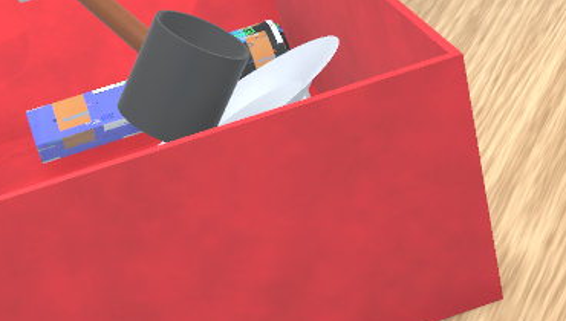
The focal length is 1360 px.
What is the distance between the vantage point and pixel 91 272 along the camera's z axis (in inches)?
39.25

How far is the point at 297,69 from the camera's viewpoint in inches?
45.87

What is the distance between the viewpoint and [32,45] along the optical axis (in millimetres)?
1532

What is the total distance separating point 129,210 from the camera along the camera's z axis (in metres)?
0.985

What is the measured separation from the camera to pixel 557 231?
1.181 m

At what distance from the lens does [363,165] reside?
1.025 meters

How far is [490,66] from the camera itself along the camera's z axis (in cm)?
149.1

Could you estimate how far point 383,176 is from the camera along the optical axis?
3.390 ft

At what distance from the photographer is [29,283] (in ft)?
3.237

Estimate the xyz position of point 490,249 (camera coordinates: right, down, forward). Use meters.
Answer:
(0.163, 0.070, 1.088)
